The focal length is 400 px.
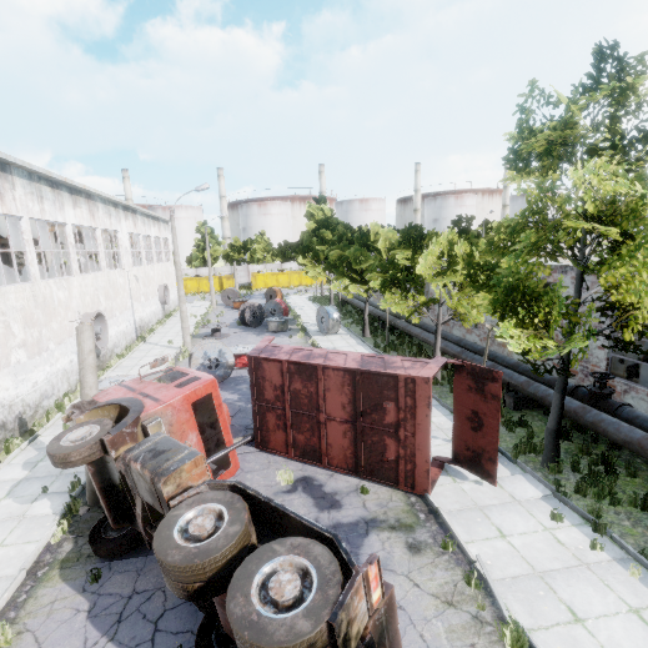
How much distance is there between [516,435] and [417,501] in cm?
506

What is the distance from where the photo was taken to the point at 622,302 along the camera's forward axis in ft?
32.8

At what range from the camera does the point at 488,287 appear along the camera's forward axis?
11497 millimetres

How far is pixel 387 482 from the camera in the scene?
10382 millimetres

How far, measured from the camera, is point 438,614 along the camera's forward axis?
6757mm

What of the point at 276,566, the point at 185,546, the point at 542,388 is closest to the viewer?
the point at 276,566

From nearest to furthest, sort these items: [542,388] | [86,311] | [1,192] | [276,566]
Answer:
[276,566] < [542,388] < [1,192] < [86,311]

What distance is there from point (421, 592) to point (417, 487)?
9.55 feet

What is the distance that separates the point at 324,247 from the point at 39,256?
39177 mm

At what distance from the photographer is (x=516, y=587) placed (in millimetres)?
7274

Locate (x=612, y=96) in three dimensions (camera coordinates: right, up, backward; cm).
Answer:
(575, 452, -837)

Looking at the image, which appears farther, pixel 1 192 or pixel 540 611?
pixel 1 192

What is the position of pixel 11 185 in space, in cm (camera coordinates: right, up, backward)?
(-1207, 532, -1510)

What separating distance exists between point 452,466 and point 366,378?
382cm

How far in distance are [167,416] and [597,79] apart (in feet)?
37.0

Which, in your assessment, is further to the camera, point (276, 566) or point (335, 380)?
point (335, 380)

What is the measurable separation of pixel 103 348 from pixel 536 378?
20.6 m

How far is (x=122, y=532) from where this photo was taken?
8.44 meters

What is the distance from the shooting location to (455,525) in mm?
8930

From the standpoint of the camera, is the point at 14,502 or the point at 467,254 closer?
the point at 14,502

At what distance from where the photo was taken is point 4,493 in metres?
10.6

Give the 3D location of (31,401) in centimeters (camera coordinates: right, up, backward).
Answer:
(-1140, -304, -1504)

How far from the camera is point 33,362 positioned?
50.4ft
